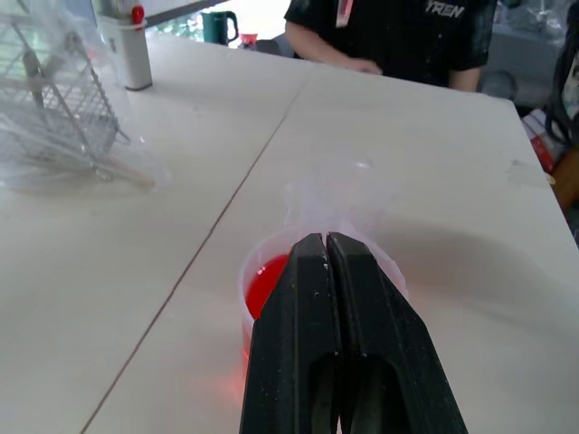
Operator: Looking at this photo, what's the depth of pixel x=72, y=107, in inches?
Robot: Roughly 12.7 in.
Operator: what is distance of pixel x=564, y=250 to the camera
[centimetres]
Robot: It's roughly 37.9 cm from the lens.
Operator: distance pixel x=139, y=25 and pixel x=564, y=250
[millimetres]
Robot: Somewhere around 618 mm.
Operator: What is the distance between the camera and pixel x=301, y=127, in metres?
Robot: It's 0.518 m away.
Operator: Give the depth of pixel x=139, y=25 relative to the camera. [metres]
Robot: Around 0.513 m.
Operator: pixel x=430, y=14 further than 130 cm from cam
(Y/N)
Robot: N
